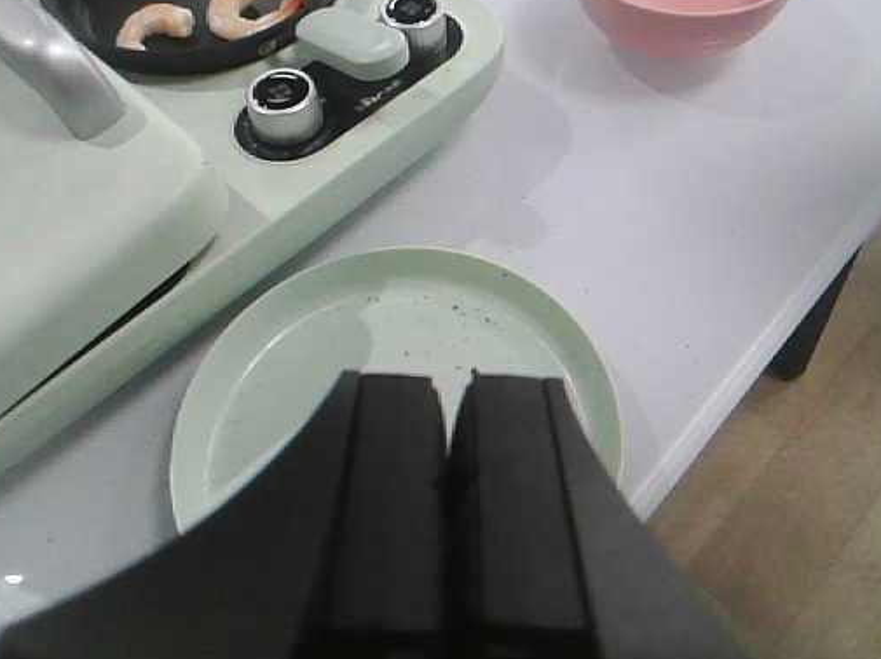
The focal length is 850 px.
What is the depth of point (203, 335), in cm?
40.7
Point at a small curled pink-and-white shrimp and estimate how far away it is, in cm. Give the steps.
Position in the image: (170, 20)
Opposite edges: (117, 37), (191, 12)
Apparent size = sqrt((191 - 117)^2 + (37 - 12)^2) = 78 px
Real size: about 4.1 cm
Distance from the camera = focal length * real size / apparent size = 850 * 4.1 / 78 = 44.7 cm
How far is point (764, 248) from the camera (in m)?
0.431
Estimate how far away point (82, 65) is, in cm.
32.8
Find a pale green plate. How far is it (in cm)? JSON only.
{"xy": [438, 314], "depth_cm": 40.7}
